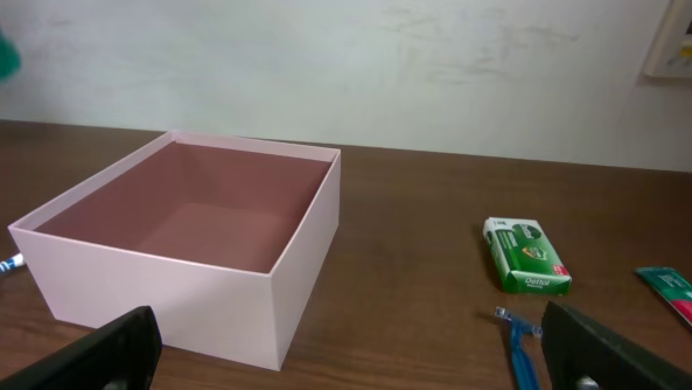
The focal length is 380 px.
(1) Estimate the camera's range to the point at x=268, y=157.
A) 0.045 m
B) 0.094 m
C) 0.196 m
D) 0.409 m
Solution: D
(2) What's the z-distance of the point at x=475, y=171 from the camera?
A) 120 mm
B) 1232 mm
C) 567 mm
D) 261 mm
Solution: C
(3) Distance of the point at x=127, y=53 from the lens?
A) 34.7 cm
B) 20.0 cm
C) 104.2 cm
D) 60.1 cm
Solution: D
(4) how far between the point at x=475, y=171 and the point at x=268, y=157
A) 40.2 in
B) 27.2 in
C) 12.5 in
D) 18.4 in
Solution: C
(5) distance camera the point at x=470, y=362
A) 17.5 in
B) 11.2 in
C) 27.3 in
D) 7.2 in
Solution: B
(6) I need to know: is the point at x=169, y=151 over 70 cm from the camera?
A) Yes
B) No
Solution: B
